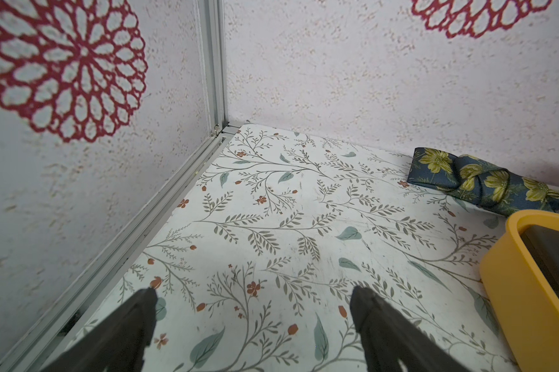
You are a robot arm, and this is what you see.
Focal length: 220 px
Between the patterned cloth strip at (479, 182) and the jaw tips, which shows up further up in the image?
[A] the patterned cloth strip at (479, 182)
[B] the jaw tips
A
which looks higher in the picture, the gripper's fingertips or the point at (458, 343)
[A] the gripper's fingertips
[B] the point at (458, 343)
A
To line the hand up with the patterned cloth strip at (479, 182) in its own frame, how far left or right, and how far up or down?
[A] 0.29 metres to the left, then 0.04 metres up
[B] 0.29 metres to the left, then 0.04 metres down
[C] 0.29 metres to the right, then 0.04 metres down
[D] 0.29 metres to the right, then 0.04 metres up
C
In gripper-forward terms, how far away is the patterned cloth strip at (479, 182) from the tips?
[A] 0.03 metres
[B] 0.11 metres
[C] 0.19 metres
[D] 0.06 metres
C
